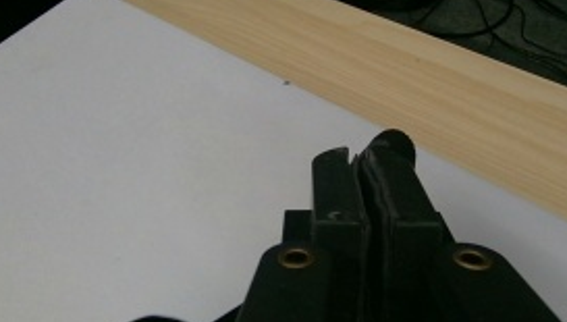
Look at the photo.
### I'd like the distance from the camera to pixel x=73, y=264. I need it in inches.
8.5 in

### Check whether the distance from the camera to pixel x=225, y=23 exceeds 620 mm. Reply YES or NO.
NO

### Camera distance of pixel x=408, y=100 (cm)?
26.8 cm

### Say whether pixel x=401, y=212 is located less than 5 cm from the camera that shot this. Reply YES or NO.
NO

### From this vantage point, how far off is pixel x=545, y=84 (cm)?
25.7 cm

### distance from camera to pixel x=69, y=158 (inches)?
10.1 in

